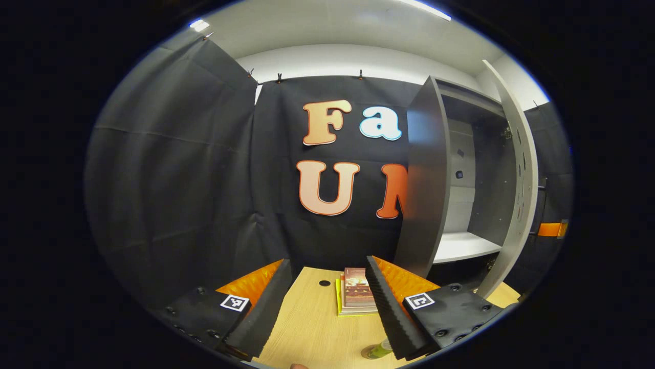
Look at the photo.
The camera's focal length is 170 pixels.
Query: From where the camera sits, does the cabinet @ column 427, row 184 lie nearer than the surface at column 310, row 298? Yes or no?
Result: yes
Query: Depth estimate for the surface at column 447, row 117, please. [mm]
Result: 559 mm
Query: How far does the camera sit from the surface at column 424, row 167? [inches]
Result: 18.5 in
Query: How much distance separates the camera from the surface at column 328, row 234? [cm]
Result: 84.2 cm
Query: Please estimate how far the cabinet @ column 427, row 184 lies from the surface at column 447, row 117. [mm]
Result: 470 mm
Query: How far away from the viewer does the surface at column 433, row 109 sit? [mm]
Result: 354 mm
